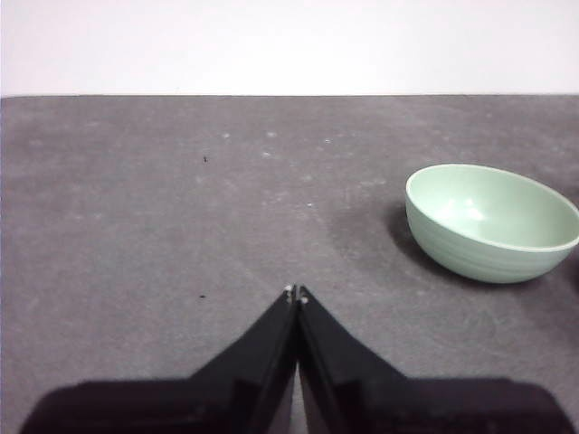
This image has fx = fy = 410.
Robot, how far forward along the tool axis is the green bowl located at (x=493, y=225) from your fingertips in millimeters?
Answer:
243
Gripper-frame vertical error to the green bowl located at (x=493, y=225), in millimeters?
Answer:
down by 70
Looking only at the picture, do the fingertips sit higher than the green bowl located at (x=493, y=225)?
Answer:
no
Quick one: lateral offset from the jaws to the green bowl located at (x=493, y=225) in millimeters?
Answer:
right by 184
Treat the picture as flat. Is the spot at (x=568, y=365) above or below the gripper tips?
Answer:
below
